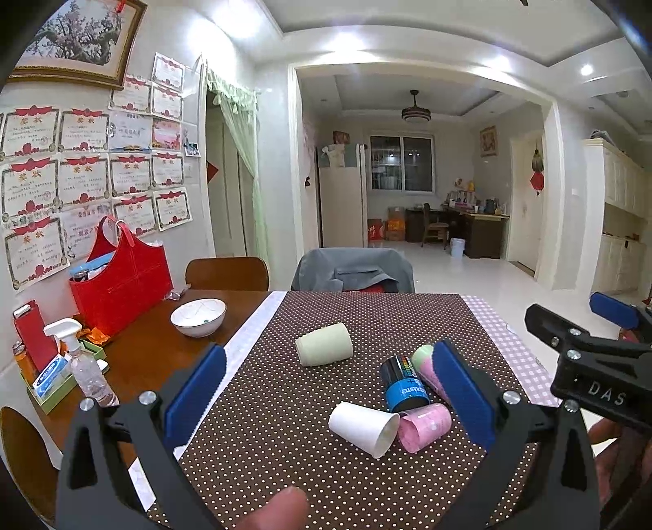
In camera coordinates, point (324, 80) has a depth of 257.0 centimetres.
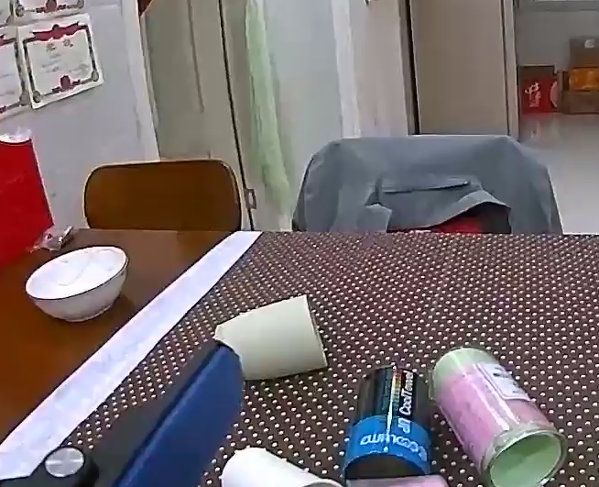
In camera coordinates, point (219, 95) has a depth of 253.2 centimetres.
